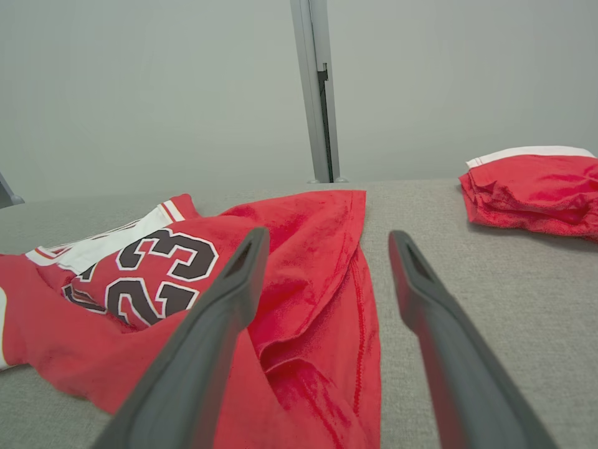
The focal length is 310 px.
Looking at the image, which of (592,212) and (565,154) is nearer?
(592,212)

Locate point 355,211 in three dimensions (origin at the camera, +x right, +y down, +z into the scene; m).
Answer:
(0.063, -0.015, 0.338)

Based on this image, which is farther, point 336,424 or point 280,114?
point 280,114

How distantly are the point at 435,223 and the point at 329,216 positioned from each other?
112 millimetres

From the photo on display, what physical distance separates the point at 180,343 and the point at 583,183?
37.3cm

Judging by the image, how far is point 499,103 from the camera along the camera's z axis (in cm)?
58.7

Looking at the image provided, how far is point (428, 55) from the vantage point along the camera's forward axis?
0.576 m

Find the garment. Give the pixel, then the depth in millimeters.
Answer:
(309, 274), 260 millimeters

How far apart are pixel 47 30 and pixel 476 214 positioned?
3.207 ft

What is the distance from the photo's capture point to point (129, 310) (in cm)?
23.7

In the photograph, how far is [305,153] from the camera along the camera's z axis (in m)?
0.745

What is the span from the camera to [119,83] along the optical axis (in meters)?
0.757

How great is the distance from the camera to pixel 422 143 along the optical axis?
2.190ft

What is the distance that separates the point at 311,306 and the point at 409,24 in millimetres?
589

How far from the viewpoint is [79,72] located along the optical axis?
30.06 inches

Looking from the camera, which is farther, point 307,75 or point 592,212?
point 307,75

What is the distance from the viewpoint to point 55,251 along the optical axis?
0.368m

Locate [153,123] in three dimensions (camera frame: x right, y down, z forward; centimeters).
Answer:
(-36.1, -25.3, 79.2)
